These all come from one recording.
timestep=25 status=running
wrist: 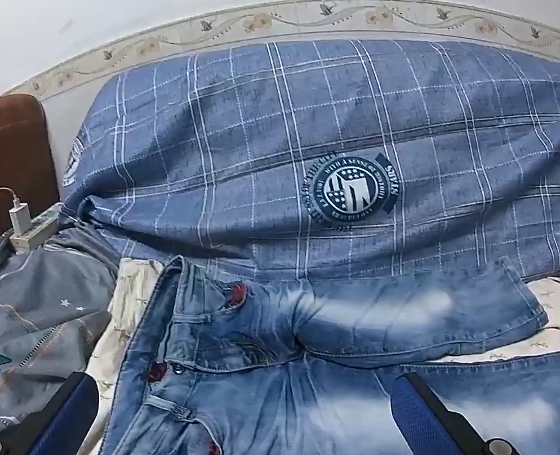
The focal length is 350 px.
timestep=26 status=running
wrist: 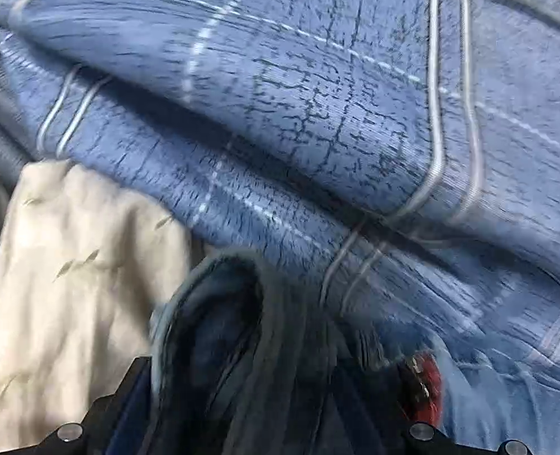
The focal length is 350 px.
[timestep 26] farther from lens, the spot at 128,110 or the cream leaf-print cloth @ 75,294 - the spot at 128,110
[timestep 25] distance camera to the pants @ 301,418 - 13 inches
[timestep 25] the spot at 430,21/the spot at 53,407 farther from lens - the spot at 430,21
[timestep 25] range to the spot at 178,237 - 21 inches
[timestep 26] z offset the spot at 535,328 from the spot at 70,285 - 2 inches
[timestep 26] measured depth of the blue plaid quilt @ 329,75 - 4 inches
